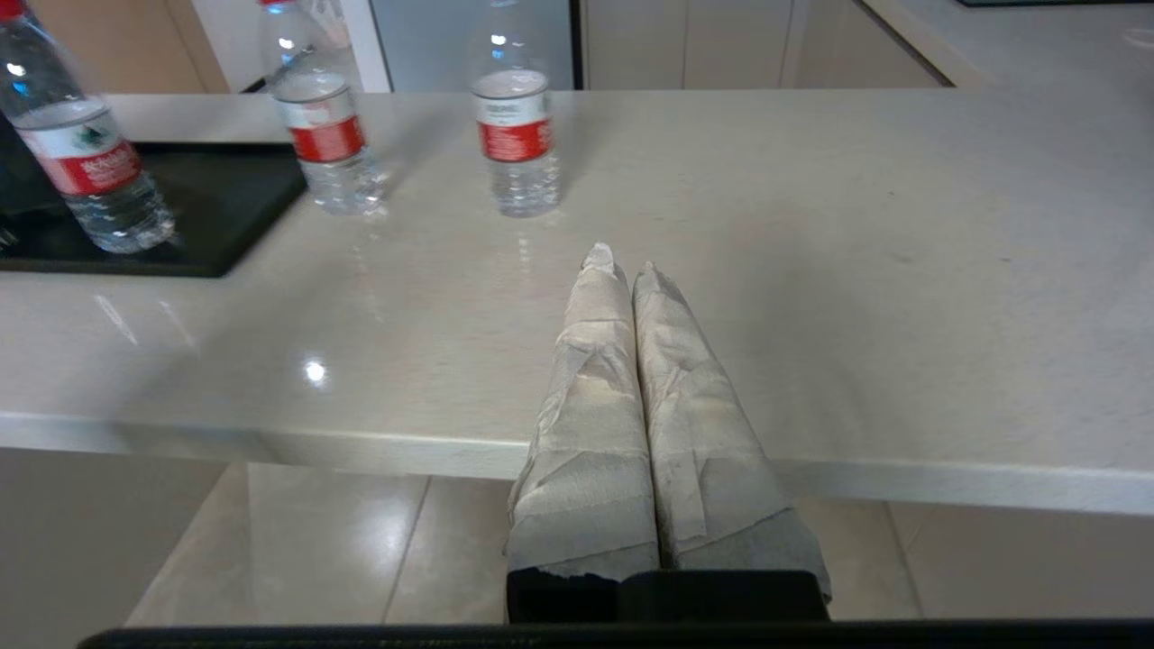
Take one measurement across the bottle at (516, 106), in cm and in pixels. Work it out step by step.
Real span ≈ 6.0 cm
Opposite edges: (476, 112), (547, 103)
Span in pixels = sqrt((547 - 476)^2 + (112 - 103)^2) = 72 px
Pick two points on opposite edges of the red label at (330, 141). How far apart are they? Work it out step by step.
Real span ≈ 6.0 cm
Opposite edges: (295, 148), (362, 135)
Span in pixels = sqrt((362 - 295)^2 + (148 - 135)^2) = 68 px
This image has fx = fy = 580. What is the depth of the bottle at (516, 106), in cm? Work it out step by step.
Distance from the camera = focal length * real span / span in pixels = 580 * 6.0 / 72 = 48.3 cm
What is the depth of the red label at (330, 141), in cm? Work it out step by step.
Distance from the camera = focal length * real span / span in pixels = 580 * 6.0 / 68 = 51.2 cm
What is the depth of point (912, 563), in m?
1.072
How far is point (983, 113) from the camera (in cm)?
68.0
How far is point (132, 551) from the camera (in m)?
1.123
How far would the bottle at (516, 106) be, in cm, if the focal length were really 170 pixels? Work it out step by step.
Distance from the camera = focal length * real span / span in pixels = 170 * 6.0 / 72 = 14.2 cm
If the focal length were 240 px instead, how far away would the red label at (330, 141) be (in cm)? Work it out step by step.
Distance from the camera = focal length * real span / span in pixels = 240 * 6.0 / 68 = 21.2 cm
